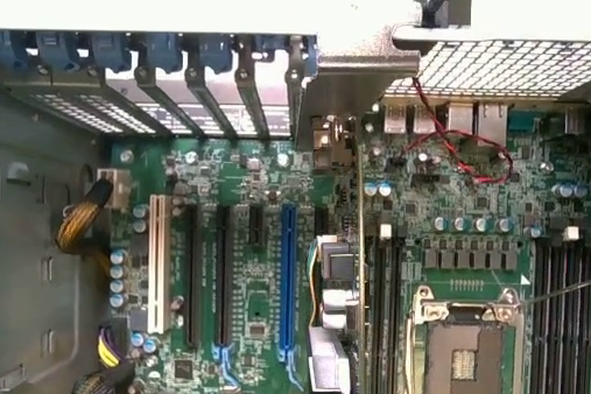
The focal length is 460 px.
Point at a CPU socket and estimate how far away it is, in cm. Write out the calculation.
Pixel: (464, 358)
Edges: (412, 360), (523, 364)
Size in pixels = √((523 − 412)² + (364 − 360)²) = 111 px
Actual size ≈ 7.2 cm
Distance from the camera = focal length × actual size ÷ size in pixels = 460 × 7.2 ÷ 111 = 29.8 cm
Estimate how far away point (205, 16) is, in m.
0.143
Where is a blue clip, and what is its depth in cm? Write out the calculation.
Pixel: (173, 55)
Edges: (147, 56), (181, 49)
Size in pixels = √((181 − 147)² + (56 − 49)²) = 35 px
Actual size ≈ 1.3 cm
Distance from the camera = focal length × actual size ÷ size in pixels = 460 × 1.3 ÷ 35 = 17.1 cm
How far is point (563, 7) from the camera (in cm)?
14.2
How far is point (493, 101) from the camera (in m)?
0.262
